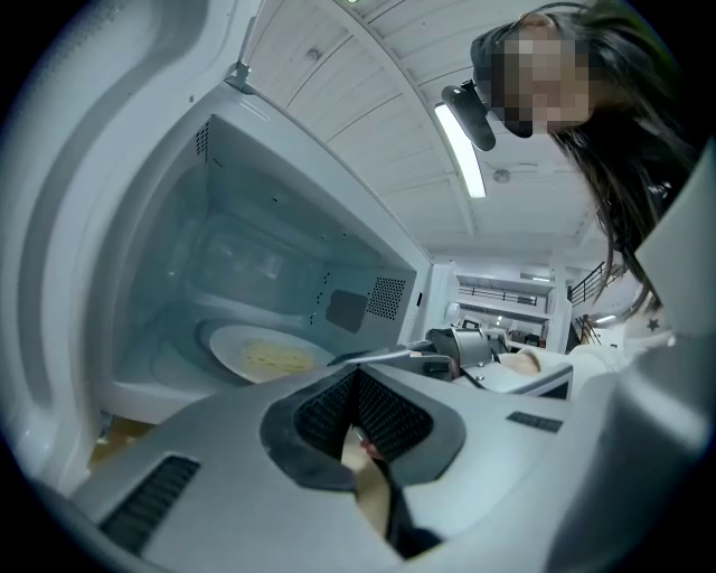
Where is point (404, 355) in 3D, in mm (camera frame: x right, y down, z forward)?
(44, 67, 147)

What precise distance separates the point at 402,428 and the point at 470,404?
0.108ft

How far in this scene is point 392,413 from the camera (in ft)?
0.230

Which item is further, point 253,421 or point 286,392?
point 286,392

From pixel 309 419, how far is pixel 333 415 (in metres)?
0.023

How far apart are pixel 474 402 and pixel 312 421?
7.3 centimetres

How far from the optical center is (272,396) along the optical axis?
0.062 meters

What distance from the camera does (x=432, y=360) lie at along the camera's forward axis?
0.145 meters

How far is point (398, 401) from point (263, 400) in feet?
0.197

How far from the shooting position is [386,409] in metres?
0.074

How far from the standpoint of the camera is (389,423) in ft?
0.233

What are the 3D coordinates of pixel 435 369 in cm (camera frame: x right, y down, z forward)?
(7.5, 8.3, 14.3)

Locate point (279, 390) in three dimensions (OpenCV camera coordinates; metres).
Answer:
(-0.037, 0.051, 0.068)

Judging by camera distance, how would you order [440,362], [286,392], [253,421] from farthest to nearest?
[440,362]
[286,392]
[253,421]

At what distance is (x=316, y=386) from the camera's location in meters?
0.074

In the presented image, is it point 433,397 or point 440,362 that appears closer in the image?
point 433,397

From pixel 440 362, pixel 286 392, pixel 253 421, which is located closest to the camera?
pixel 253 421

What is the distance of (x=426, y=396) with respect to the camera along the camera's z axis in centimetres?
6.4

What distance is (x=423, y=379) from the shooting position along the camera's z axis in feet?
0.263

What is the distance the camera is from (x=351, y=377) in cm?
9.3

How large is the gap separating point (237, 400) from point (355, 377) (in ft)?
0.212
